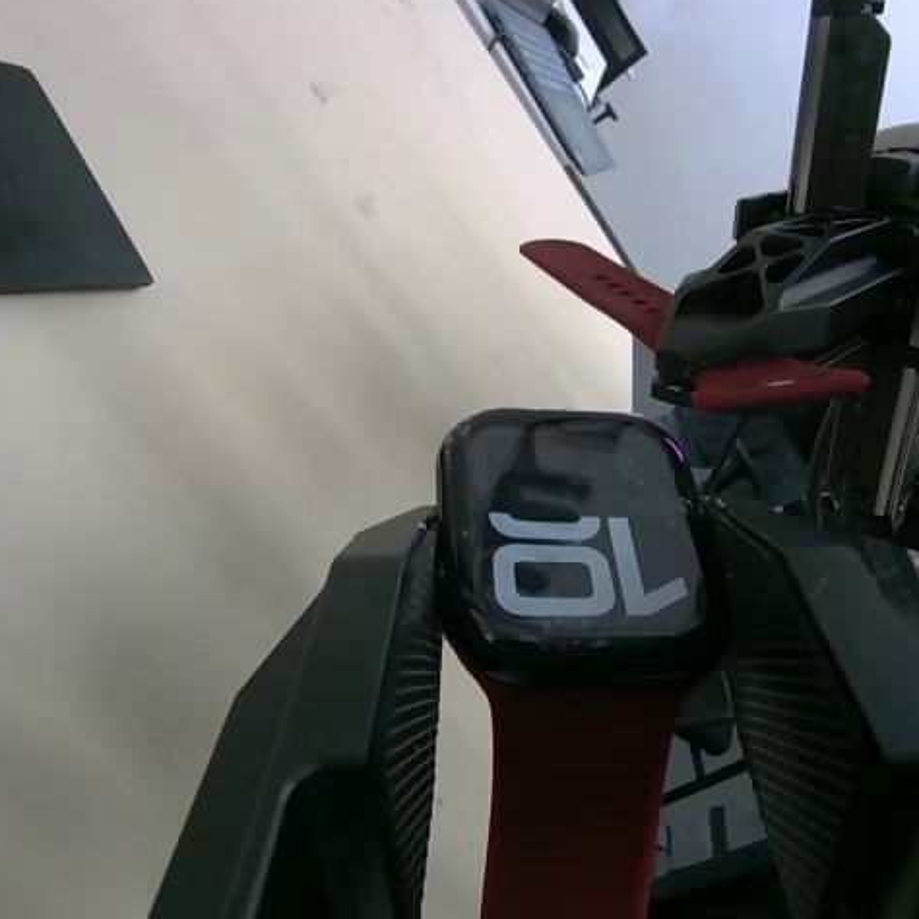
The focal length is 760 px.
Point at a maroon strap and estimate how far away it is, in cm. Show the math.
Pixel: (578, 753)
Edge pixels: (493, 797), (660, 797)
Apparent size = 660 − 493 = 167 px
True size ≈ 2.0 cm
Distance from the camera = focal length × true size / apparent size = 760 × 2.0 / 167 = 9.1 cm
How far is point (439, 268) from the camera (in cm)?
31.1
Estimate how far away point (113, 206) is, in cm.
17.9
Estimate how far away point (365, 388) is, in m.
0.23
